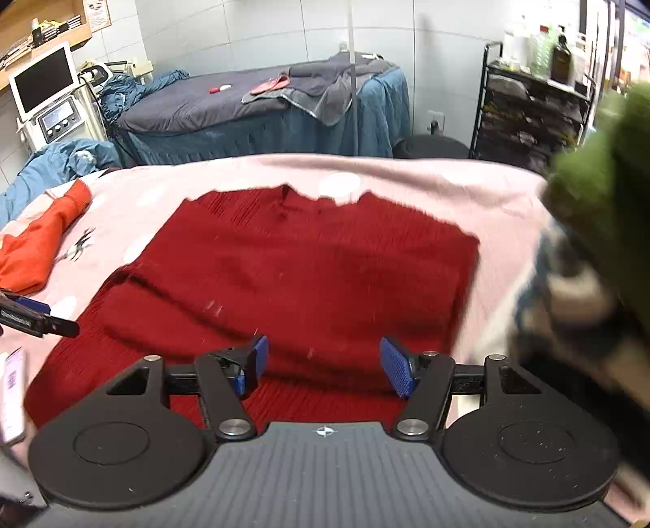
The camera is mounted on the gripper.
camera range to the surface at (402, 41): 92 cm
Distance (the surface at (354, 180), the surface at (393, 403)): 31 cm
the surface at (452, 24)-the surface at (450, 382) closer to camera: The surface at (450, 382)
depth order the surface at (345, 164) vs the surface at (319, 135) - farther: The surface at (319, 135)
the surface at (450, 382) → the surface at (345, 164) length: 41 cm
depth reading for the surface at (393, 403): 20 cm
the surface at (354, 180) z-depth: 42 cm
